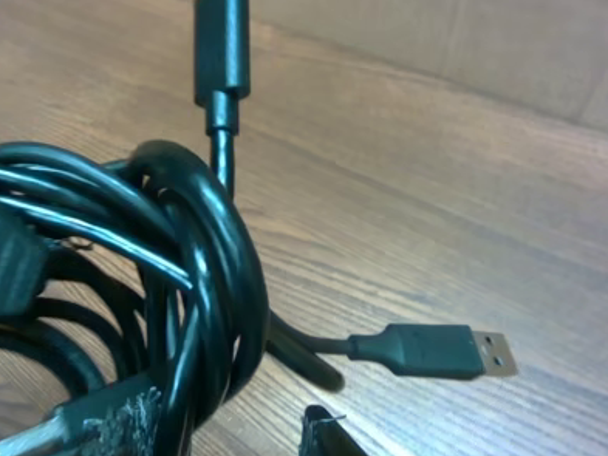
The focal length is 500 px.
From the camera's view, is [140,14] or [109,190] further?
[140,14]

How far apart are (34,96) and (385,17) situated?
18.44 inches

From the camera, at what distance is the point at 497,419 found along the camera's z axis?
405 mm

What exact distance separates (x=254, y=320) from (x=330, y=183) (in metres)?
0.454

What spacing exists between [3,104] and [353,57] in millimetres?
476

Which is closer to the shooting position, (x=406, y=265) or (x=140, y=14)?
(x=406, y=265)

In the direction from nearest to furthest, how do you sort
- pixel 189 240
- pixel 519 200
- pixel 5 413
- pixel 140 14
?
pixel 189 240 → pixel 5 413 → pixel 519 200 → pixel 140 14

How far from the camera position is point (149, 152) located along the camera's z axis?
9.9cm

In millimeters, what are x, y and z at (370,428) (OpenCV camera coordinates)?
(52, 160, 403)

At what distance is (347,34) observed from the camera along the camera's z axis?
639mm

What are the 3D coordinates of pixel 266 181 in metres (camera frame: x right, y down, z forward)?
(-0.042, -0.050, 0.545)

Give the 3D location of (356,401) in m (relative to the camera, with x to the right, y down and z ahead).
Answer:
(0.042, 0.142, 0.416)

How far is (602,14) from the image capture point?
1.562 ft

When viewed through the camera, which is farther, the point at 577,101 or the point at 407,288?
the point at 577,101

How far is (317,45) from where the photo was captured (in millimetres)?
660

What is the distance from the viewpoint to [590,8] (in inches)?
18.78

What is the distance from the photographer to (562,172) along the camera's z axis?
20.77 inches

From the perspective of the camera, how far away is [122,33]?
713 millimetres

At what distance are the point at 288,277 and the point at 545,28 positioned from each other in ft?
1.100

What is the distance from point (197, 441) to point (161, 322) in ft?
1.128

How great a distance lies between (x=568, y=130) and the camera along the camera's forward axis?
556 mm

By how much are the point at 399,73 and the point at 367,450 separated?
1.396 feet

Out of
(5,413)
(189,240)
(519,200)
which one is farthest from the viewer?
(519,200)
